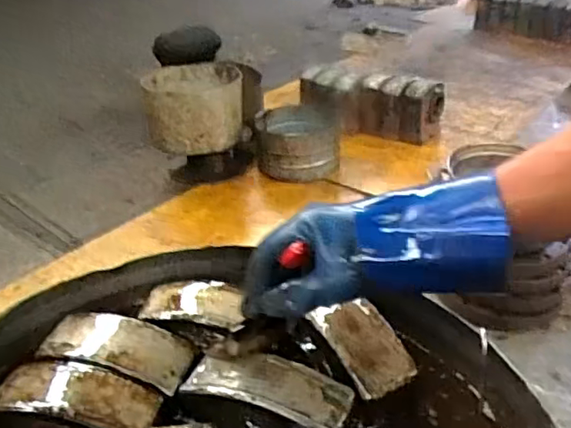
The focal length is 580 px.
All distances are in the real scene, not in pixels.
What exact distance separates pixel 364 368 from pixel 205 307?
181mm

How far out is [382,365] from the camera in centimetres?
55.2

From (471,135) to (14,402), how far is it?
184.1 cm

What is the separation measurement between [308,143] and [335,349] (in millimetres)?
1346

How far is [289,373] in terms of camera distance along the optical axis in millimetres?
539

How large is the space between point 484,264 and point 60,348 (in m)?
0.420

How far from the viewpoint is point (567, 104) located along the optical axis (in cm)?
210.4

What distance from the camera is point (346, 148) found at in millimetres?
1918

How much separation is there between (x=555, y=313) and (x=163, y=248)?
36.25 inches

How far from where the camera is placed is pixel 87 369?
54.7cm

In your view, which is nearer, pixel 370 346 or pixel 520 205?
pixel 520 205

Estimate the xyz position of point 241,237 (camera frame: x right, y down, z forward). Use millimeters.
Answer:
(-117, 62, 1532)

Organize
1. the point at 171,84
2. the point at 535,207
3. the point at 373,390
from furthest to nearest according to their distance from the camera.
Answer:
the point at 171,84, the point at 373,390, the point at 535,207

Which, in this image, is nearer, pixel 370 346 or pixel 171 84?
pixel 370 346

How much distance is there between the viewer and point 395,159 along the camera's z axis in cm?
189.0

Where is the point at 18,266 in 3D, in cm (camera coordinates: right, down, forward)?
(-67.1, 13.3, 145.9)

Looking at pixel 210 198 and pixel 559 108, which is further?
pixel 559 108

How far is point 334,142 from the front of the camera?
6.357 feet

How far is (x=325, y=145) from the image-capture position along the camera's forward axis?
1867 millimetres

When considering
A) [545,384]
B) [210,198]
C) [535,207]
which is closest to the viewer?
[535,207]

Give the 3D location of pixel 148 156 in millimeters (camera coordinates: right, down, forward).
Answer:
(-465, -195, 1972)

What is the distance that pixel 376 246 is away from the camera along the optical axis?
43.6cm

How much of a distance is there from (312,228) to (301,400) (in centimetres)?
17.2
